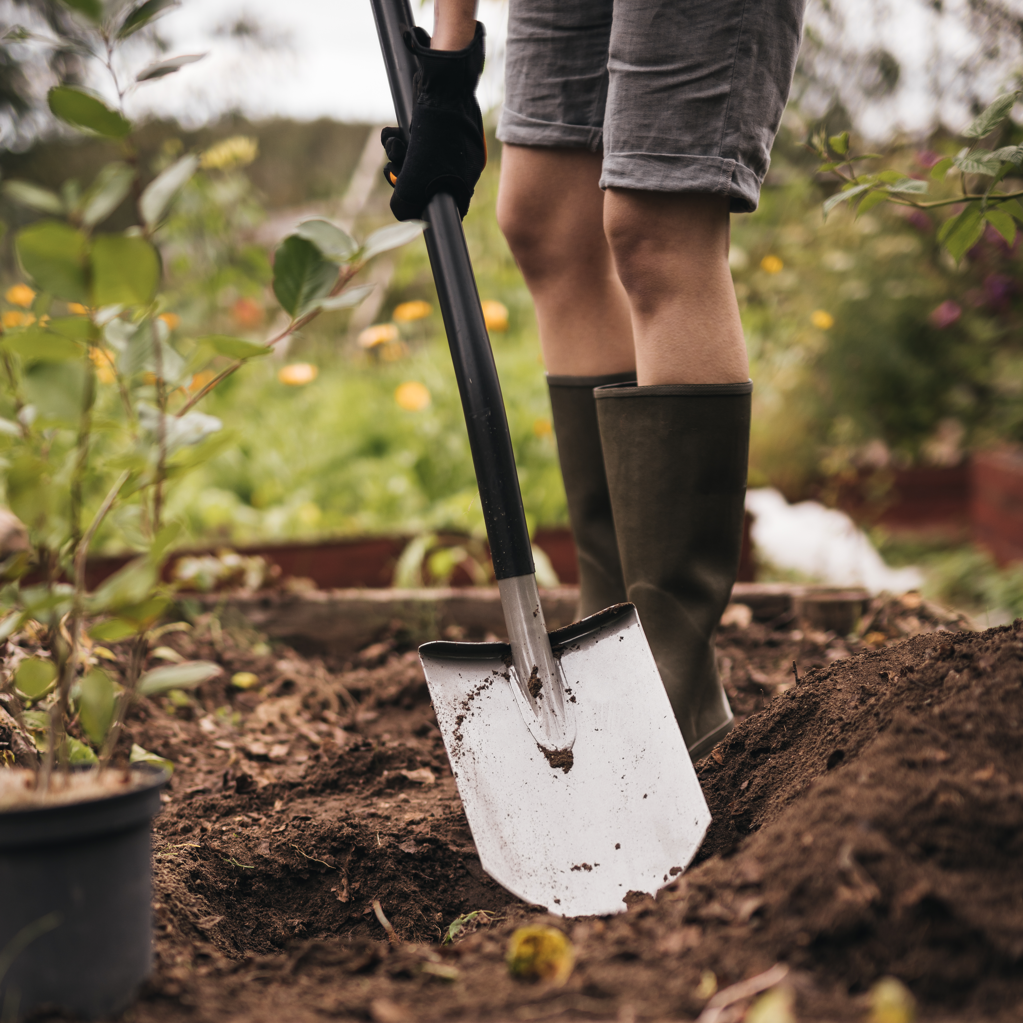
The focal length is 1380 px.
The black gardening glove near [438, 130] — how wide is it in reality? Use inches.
About 3.5in.
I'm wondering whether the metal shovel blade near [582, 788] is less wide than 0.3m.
Yes.
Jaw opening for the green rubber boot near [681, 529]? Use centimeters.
About 11.1cm.
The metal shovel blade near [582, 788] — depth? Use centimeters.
About 111.9cm.
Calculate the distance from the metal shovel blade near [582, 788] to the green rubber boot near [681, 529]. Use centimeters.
About 25.7cm.
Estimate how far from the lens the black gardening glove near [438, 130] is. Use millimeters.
About 1218mm.
